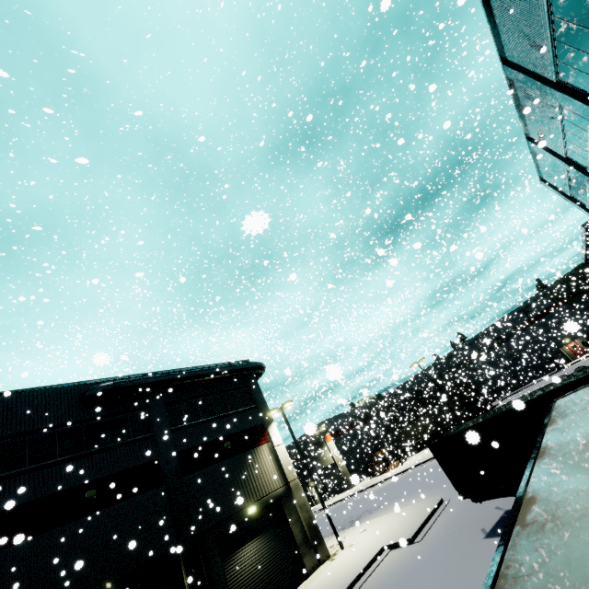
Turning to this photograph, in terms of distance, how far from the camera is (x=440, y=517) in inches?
641

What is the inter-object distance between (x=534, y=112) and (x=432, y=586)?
72.8 ft

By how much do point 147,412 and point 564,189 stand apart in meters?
34.4

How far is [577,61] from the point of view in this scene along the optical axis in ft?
33.7

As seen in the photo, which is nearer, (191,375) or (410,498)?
(191,375)

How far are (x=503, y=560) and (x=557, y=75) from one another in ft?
55.3

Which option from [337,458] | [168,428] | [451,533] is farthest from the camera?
[337,458]

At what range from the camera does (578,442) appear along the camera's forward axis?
3045 millimetres

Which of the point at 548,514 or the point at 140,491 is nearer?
the point at 548,514

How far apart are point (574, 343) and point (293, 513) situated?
52266 millimetres

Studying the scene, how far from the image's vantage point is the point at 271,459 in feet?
71.1

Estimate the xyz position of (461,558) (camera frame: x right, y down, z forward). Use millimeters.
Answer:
(6399, 10100, 11281)

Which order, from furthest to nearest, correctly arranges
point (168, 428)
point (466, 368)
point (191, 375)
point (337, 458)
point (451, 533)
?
point (466, 368)
point (337, 458)
point (191, 375)
point (168, 428)
point (451, 533)

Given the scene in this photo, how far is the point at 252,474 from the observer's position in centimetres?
2014

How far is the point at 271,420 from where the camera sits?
23.7 meters

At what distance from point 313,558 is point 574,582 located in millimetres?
23262

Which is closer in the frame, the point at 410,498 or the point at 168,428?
the point at 168,428

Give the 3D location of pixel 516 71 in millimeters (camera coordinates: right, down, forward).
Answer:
(9746, -9786, 12914)

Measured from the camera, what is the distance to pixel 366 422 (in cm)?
5919

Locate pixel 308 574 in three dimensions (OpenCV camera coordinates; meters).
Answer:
(0.87, 17.19, 18.06)

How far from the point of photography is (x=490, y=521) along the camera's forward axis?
42.0 ft

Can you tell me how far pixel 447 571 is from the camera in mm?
10914

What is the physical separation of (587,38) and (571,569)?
14230 millimetres
